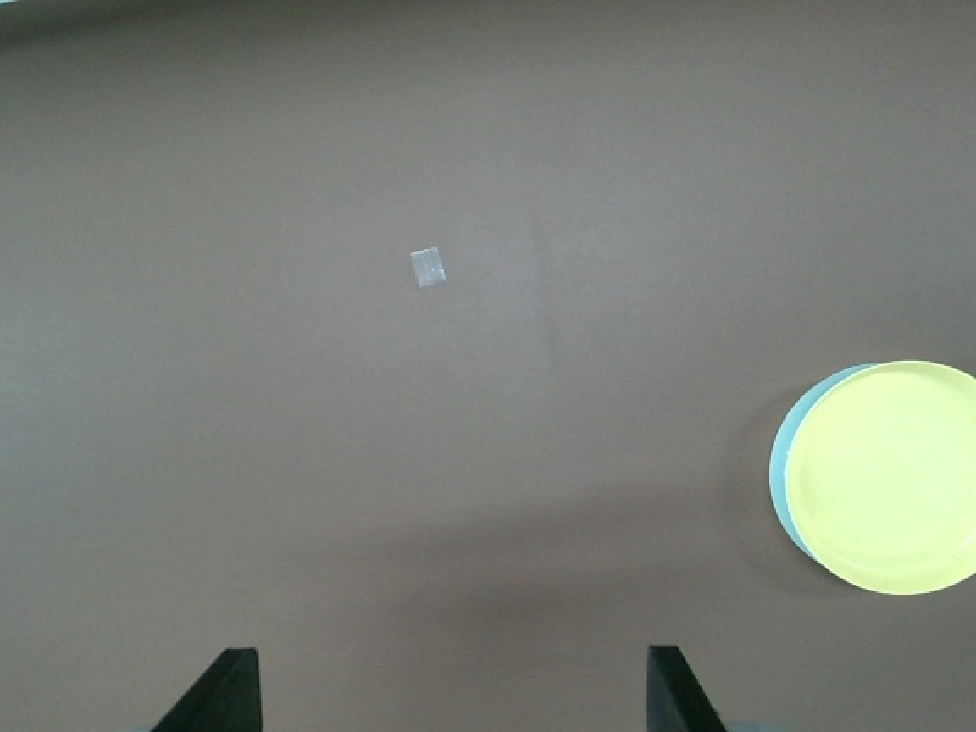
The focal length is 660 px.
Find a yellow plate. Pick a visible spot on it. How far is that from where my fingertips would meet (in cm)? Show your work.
Where the fingertips would meet: pixel (453, 662), depth ≈ 16.4 cm
Yellow plate: pixel (909, 456), depth ≈ 52.9 cm
Ahead = object depth - fingertip depth = 52.9 - 16.4 = 36.5 cm
Right of the fingertips ≈ 34.6 cm
Down from the fingertips ≈ -2.8 cm
Straight-line distance = sqrt(ahead^2 + right^2 + down^2) = sqrt(36.5^2 + 34.6^2 + (-2.8)^2) = 50.4 cm
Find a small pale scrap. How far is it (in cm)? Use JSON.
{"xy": [427, 263], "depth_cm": 54.8}
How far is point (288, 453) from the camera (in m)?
0.57
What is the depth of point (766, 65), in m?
0.52
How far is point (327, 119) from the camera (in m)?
0.54
